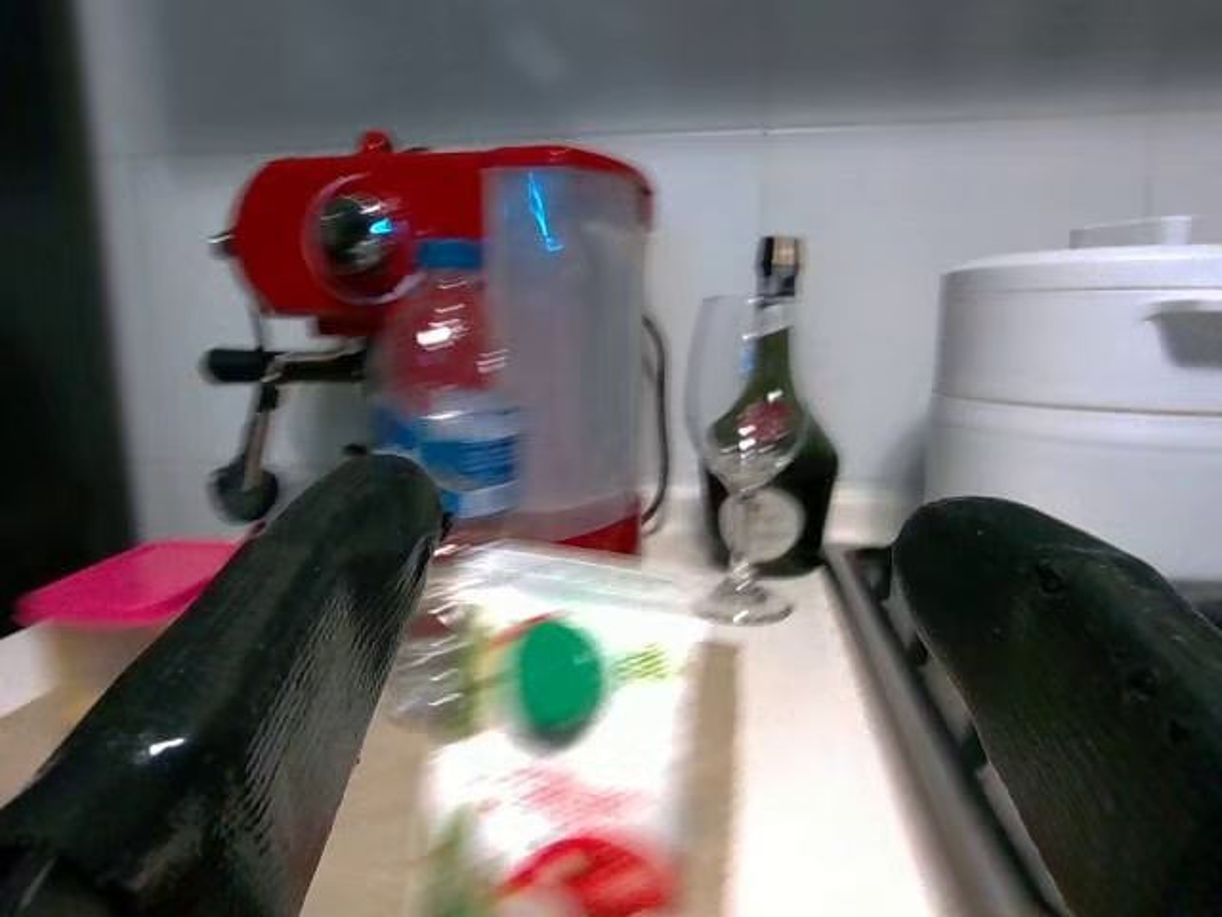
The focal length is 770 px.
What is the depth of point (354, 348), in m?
0.531
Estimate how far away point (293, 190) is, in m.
0.455
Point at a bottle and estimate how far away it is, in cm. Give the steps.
Location: (447, 415)
Edge pixels: (375, 413), (503, 382)
Apparent span = sqrt((503 - 375)^2 + (413 - 382)^2) = 132 px
True span ≈ 5.5 cm
Depth = focal length * true span / apparent span = 770 * 5.5 / 132 = 32.1 cm
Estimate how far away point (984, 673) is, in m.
0.084
